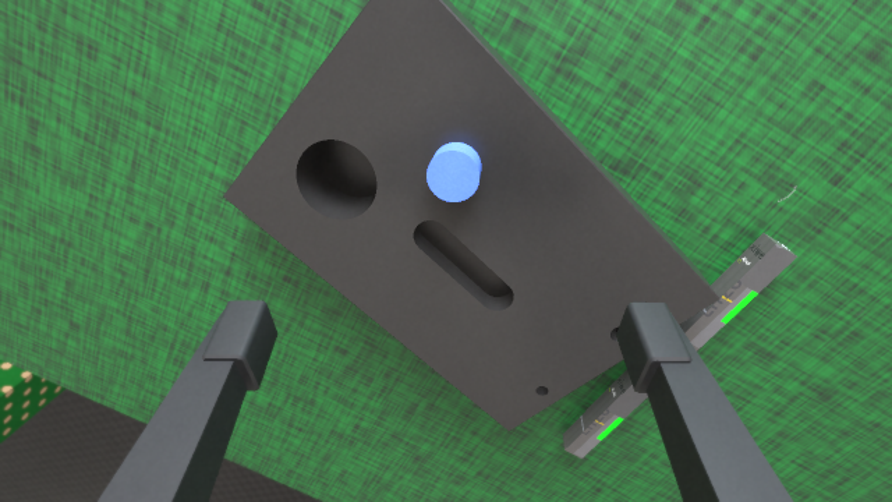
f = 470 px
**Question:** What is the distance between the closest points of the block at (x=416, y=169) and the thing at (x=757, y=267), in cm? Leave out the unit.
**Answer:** 1

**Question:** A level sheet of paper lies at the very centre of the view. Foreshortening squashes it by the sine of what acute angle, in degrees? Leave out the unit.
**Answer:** 63

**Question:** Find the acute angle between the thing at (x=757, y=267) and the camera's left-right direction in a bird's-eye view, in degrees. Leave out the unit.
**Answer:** 61

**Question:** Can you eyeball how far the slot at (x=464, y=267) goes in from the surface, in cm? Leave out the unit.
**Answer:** 1

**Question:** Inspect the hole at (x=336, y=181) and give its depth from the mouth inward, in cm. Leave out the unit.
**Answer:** 2

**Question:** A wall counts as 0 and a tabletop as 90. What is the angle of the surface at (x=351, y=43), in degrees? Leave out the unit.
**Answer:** 90

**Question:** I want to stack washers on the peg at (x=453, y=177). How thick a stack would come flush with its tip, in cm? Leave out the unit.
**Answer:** 1

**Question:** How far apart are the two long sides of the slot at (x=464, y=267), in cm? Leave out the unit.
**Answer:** 1

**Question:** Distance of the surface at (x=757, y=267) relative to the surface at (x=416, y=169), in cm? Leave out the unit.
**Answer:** 12

